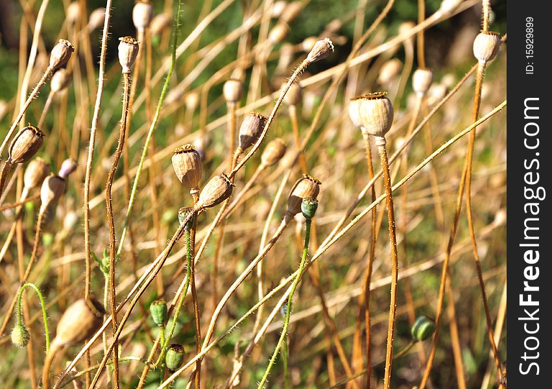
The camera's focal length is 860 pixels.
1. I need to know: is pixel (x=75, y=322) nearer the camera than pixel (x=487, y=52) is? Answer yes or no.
Yes.
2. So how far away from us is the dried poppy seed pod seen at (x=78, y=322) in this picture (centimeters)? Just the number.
26.0
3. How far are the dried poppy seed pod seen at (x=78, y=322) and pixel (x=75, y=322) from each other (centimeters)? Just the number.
0.1
